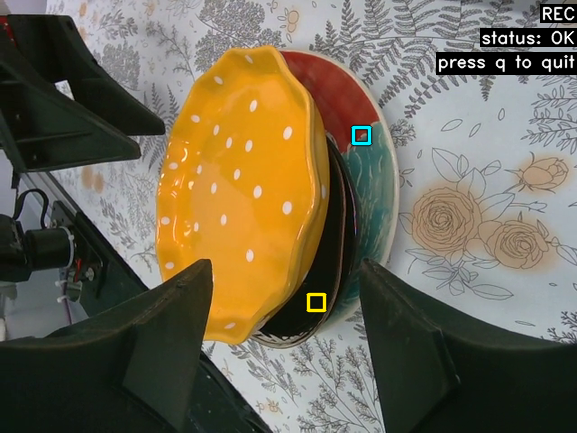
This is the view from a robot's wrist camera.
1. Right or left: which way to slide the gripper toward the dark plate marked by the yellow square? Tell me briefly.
Easy: right.
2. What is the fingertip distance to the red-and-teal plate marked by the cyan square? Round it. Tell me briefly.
0.12 meters away.
